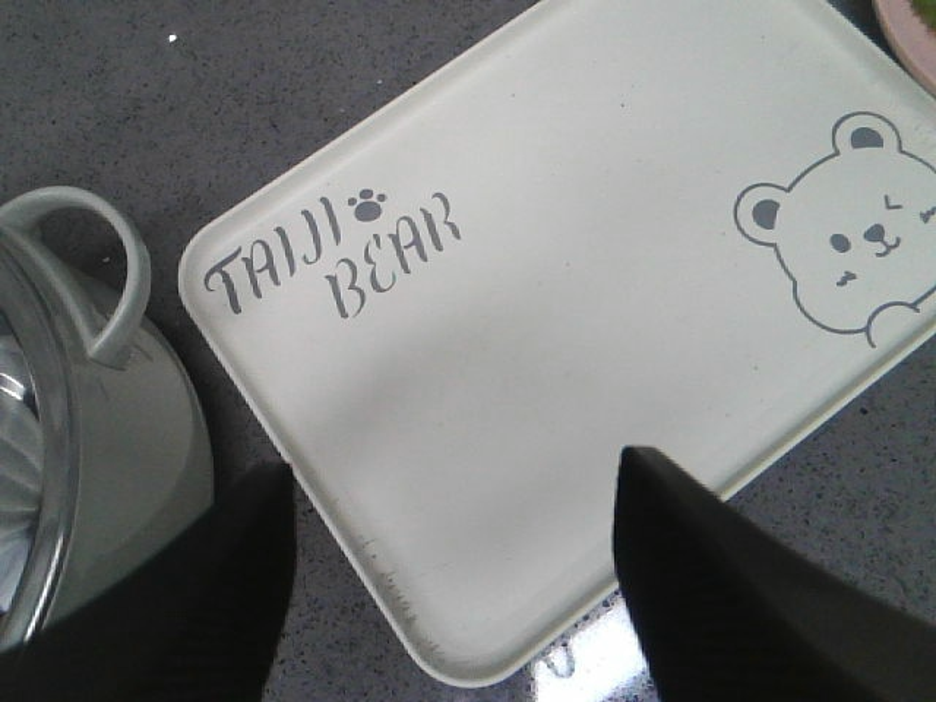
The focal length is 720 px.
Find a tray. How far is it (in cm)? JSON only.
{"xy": [638, 225], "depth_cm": 38.2}
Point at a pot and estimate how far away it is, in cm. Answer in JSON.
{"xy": [106, 454], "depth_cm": 25.0}
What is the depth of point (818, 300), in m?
0.364
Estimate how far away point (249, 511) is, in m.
0.096
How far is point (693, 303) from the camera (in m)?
0.368
